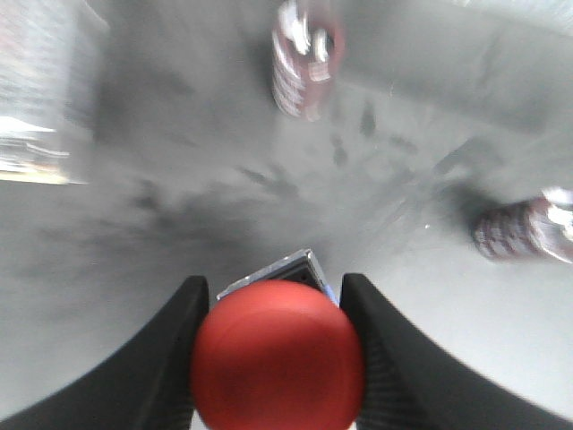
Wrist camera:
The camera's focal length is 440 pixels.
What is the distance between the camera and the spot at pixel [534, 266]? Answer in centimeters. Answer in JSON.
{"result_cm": 23.2}
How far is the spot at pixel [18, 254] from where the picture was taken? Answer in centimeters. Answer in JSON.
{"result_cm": 23.1}
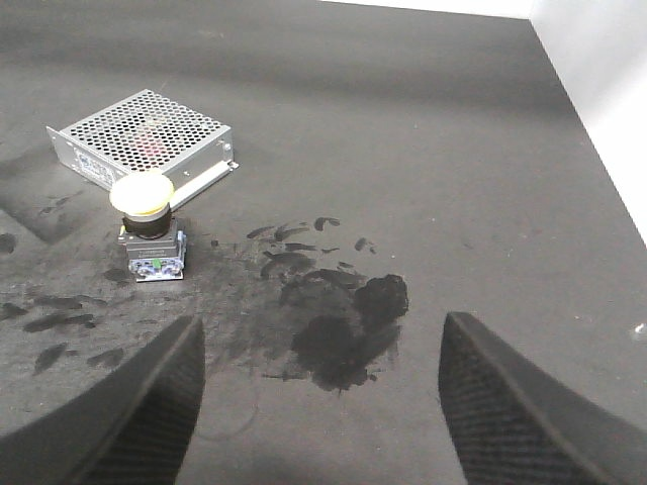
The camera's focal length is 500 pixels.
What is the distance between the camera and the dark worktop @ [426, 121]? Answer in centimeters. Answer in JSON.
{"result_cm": 54.8}
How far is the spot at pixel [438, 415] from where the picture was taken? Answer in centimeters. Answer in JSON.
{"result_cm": 30.3}
